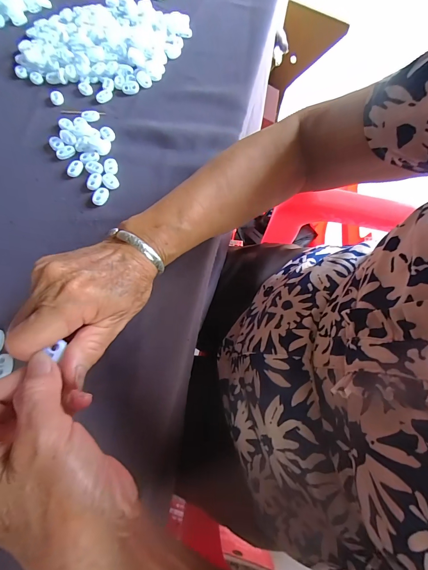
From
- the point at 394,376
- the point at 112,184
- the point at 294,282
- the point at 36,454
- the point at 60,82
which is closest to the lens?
the point at 36,454

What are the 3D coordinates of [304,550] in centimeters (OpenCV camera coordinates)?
(7.7, 22.6, 24.5)

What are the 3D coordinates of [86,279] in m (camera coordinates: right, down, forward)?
(-0.085, -0.004, 0.192)

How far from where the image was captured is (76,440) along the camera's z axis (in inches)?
5.68

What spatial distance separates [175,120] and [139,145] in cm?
6.4

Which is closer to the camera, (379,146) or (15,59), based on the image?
(379,146)

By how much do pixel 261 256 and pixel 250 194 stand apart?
0.136 metres

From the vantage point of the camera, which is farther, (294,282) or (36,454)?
(294,282)

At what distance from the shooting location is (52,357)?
18.3 centimetres

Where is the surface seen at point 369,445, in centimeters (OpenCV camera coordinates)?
(8.7, 9.0, 16.2)

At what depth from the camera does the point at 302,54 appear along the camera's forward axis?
3.222ft

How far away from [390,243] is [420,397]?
110mm

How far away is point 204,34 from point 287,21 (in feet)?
2.121

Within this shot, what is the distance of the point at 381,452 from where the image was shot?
155mm

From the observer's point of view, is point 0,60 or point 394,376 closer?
point 394,376

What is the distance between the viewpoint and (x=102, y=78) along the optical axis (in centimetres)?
39.9

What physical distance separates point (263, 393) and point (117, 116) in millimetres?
381

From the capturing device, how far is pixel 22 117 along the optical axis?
388mm

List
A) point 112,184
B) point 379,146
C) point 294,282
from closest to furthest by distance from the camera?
point 379,146 < point 294,282 < point 112,184

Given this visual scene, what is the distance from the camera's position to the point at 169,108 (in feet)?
1.273

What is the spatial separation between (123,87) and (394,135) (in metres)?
0.351

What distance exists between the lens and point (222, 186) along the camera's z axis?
0.272 metres

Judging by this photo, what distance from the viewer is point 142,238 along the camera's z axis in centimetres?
24.2
